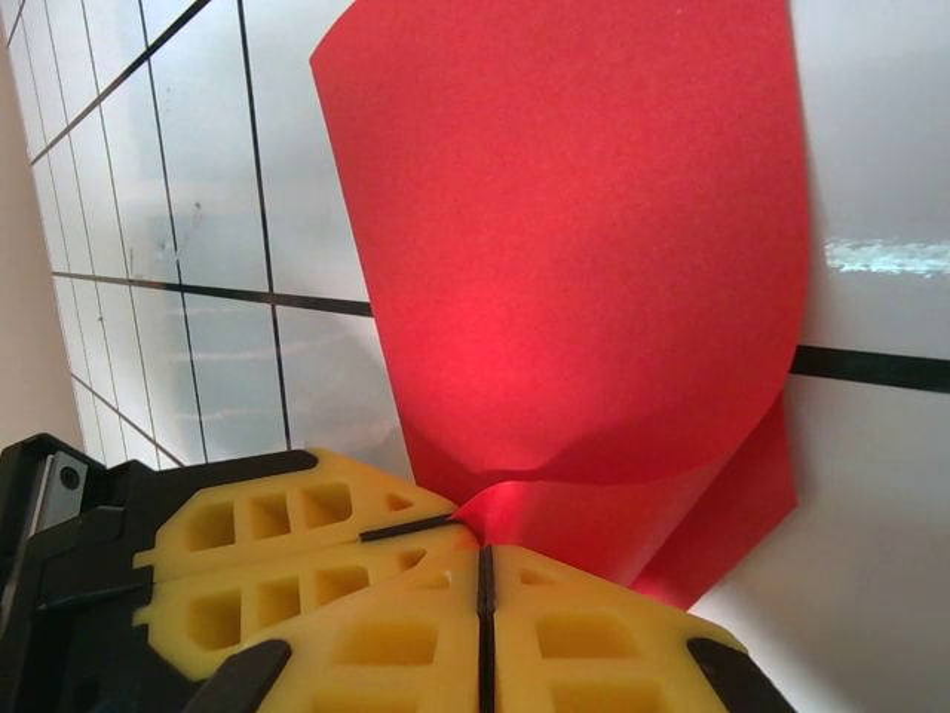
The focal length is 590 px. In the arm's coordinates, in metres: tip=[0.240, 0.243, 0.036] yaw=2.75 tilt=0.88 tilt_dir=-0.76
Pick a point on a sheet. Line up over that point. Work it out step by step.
Sheet: pixel (594, 253)
Going straight down, the gripper lands at: (570, 537)
Offset right in the image: about 0.003 m
Offset up in the image: about 0.051 m
Image right, in the arm's axes = (cos(yaw), sin(yaw)) = (cos(2.75), sin(2.75)) = (-0.924, 0.382)
Image up, in the arm's axes = (-sin(yaw), cos(yaw)) = (-0.382, -0.924)
Move = offset right * image right + offset up * image up = 0.003 * (-0.924, 0.382) + 0.051 * (-0.382, -0.924) = (-0.022, -0.046) m
Target = tip + move = (0.240, 0.243) + (-0.022, -0.046) = (0.218, 0.197) m
Length of the move = sqrt((-0.022)^2 + (-0.046)^2) = 0.051 m
Lined up before moving (within 0.02 m)? 0.051 >= 0.02, so no
